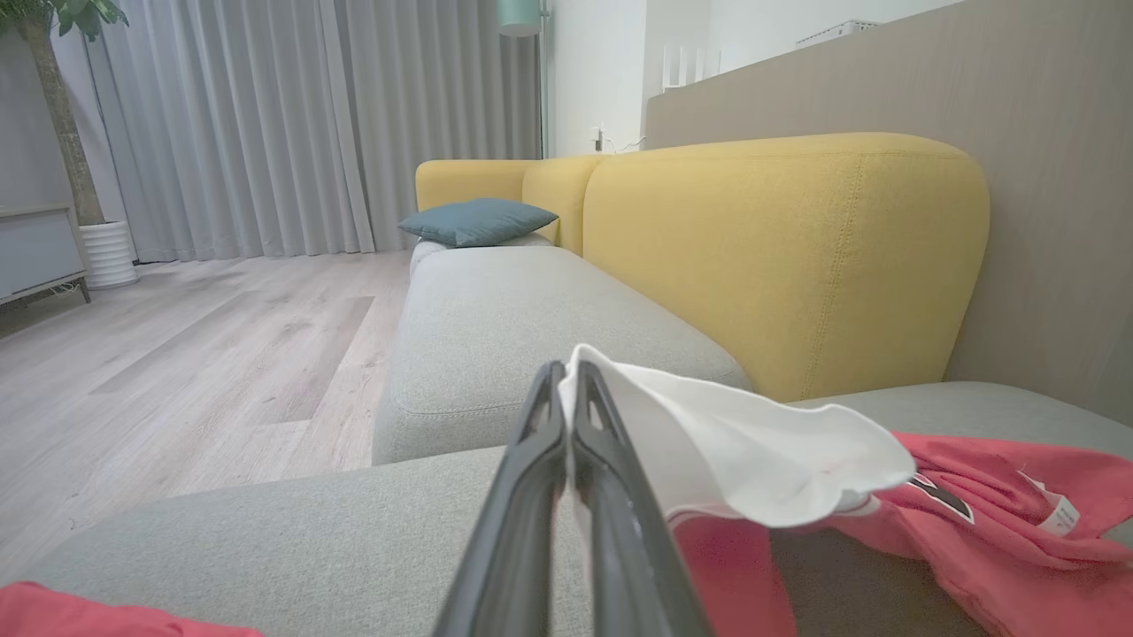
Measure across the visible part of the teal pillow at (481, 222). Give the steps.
Actual span ≈ 65.0 cm
Endpoints: (398, 226), (556, 219)
Span in the image = √((556 - 398)² + (226 - 219)²) = 158 px
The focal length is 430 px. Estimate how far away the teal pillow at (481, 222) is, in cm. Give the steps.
Distance from the camera = focal length × actual span / span in the image = 430 × 65.0 / 158 = 176.9 cm
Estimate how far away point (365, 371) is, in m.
1.42
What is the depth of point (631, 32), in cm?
175.0
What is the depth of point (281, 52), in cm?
285.4
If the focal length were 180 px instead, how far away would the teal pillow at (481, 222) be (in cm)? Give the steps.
Distance from the camera = focal length × actual span / span in the image = 180 × 65.0 / 158 = 74.1 cm
